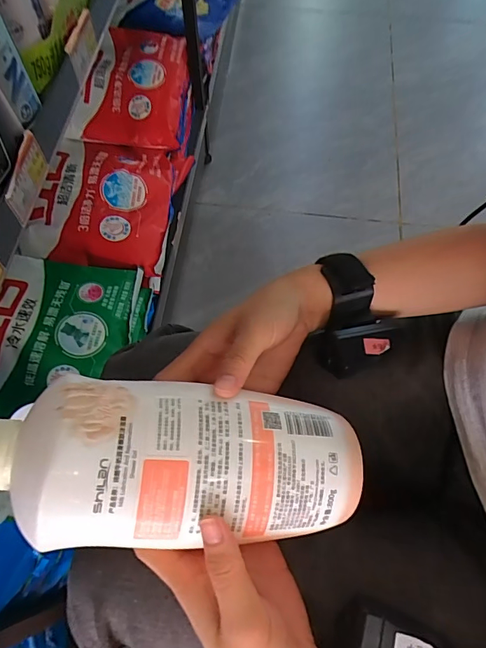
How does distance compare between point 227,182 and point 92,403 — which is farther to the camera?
point 227,182

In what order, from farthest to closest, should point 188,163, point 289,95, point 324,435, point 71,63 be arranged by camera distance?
point 289,95 → point 188,163 → point 71,63 → point 324,435

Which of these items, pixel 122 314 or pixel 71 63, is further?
pixel 122 314

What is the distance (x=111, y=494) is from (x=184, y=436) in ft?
0.147

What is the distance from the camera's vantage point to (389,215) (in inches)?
38.59

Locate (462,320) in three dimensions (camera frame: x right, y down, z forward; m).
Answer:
(0.206, -0.003, 0.397)

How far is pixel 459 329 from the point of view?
38.2cm

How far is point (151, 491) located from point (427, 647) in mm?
177

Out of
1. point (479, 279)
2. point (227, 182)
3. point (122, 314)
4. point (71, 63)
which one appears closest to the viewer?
point (479, 279)

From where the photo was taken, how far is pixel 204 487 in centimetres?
22.2

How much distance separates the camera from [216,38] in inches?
39.53

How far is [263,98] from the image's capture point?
116.6cm

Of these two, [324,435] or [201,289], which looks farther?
[201,289]

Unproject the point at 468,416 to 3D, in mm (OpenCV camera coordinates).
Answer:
(180, 74, 337)

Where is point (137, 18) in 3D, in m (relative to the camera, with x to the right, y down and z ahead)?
(-0.230, -0.667, 0.925)

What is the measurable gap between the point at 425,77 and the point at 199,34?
663mm

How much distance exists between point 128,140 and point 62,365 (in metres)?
0.449

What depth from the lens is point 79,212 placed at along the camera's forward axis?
69.5 cm

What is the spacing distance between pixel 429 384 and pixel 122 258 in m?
0.497

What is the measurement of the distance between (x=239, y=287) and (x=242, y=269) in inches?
1.78

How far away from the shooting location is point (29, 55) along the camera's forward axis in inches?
15.58

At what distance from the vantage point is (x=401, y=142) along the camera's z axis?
3.613 feet

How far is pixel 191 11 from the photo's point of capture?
2.803 feet
